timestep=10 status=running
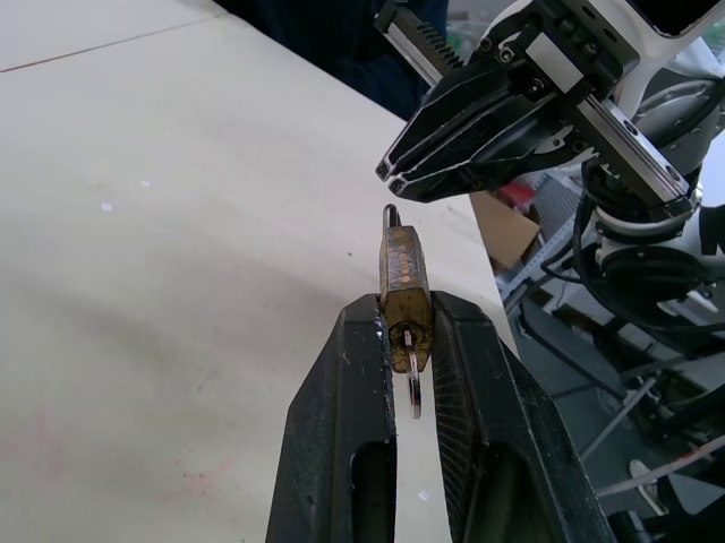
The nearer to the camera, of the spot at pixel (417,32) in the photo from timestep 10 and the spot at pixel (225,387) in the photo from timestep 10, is the spot at pixel (417,32) in the photo from timestep 10.
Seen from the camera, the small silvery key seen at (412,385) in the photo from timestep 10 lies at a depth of 9.5 centimeters.
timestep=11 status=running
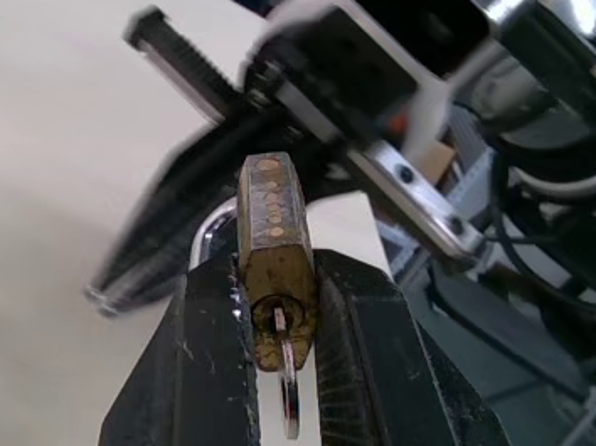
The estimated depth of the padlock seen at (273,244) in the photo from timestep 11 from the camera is 9.4 centimeters.
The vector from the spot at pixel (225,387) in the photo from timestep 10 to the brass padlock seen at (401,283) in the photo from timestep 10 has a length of 12.0 centimeters.
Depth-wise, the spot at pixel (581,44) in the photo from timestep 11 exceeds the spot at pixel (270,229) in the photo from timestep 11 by 6.1 centimeters.
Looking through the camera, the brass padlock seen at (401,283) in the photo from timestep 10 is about 9.6 centimeters away.
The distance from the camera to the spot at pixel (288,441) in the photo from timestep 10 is 6.3 centimeters.
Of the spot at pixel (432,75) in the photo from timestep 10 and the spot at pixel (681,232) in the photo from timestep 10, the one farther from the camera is the spot at pixel (681,232) in the photo from timestep 10.
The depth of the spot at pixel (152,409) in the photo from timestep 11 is 6.5 centimeters.
